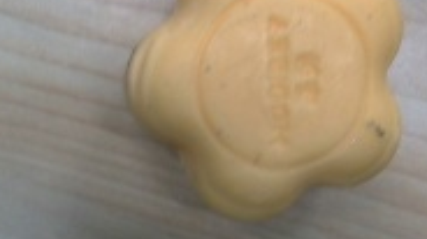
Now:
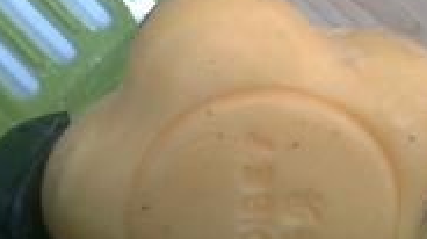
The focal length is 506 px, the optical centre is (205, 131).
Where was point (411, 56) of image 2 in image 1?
moved
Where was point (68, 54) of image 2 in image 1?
out of view
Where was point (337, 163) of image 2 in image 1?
moved
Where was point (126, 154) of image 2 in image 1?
moved
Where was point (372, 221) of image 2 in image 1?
moved
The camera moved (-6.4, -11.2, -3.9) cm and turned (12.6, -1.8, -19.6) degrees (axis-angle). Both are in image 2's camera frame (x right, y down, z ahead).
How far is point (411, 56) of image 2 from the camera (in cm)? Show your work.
In image 1: it moved, so can't triangulate
Depth ≈ 7.0 cm
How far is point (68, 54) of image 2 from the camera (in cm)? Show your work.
In image 1: out of view, so can't triangulate
Depth ≈ 17.2 cm
